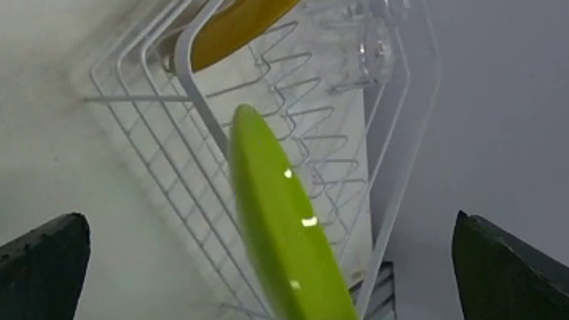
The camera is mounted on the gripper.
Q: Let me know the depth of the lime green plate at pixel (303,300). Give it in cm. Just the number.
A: 27
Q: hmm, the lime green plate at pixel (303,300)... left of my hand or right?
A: right
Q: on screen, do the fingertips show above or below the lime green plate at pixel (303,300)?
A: above
